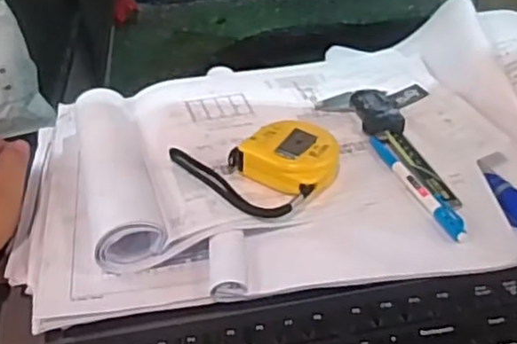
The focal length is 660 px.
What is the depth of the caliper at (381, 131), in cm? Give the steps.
Endpoints: (320, 101), (459, 204)
Real size ≈ 14.3 cm
Size in pixels = √((459 − 320)² + (204 − 101)²) = 173 px
Depth = focal length × real size / size in pixels = 660 × 14.3 / 173 = 54.6 cm
